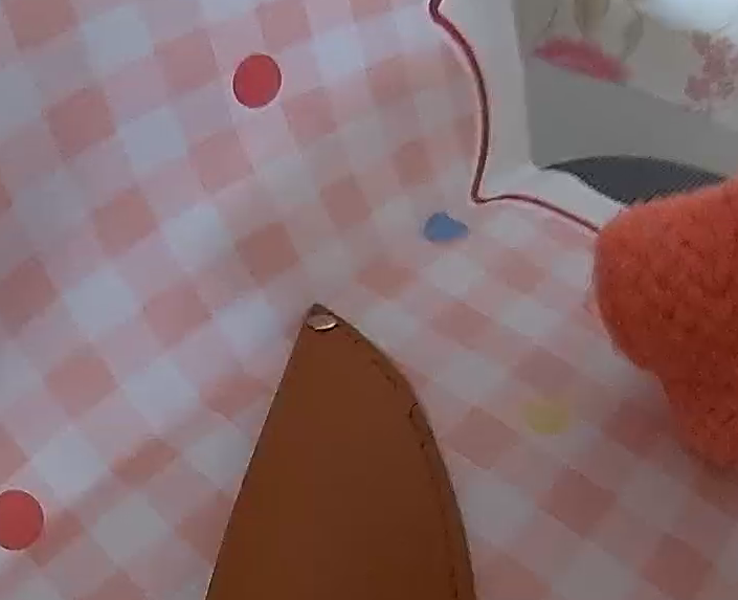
Operator: Looking at this photo, what's the depth of the surface at (x=641, y=571)? No need to be exact. Say it as you would aloud.
Robot: Thirteen centimetres.
Operator: Measure the straight-line distance from the surface at (x=383, y=86) to the surface at (x=321, y=426). No need to be exact. Say it as you would aloud.
Robot: Eleven centimetres.
Operator: Depth comparison between the surface at (x=214, y=398) and the surface at (x=383, y=86): which is farther?
Robot: The surface at (x=383, y=86).
Operator: Quick one: depth of the surface at (x=321, y=426)? No need to be exact. Say it as you would aloud.
Robot: Fourteen centimetres.
Operator: Now determine: the surface at (x=399, y=3) or the surface at (x=524, y=596), which is farther from the camera?
Robot: The surface at (x=399, y=3).
